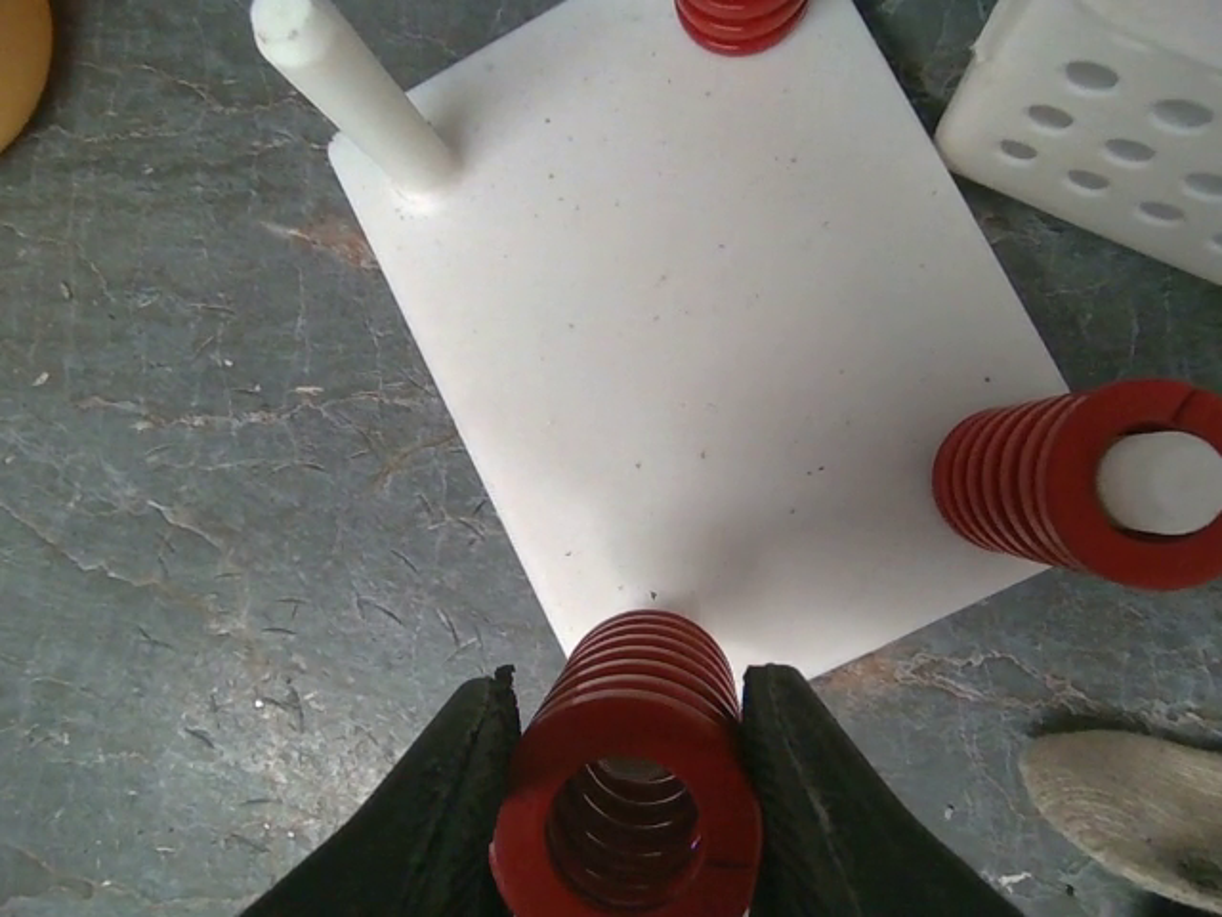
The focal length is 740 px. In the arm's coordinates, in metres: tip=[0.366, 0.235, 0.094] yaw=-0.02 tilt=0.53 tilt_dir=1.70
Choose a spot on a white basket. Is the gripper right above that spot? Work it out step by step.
White basket: pixel (1083, 113)
Spot straight below the gripper: (612, 711)
Offset right in the image: about 0.077 m
Offset up in the image: about 0.091 m
Image right, in the arm's axes = (cos(yaw), sin(yaw)) = (cos(-0.02), sin(-0.02)) = (1.000, -0.020)
Image up, in the arm's axes = (-sin(yaw), cos(yaw)) = (0.020, 1.000)
Move = offset right * image right + offset up * image up = 0.077 * (1.000, -0.020) + 0.091 * (0.020, 1.000) = (0.079, 0.089) m
Goal = tip + move = (0.366, 0.235) + (0.079, 0.089) = (0.445, 0.324) m
Length of the move = sqrt(0.079^2 + 0.089^2) = 0.119 m
Lined up (within 0.02 m)? 0.119 >= 0.02, so no
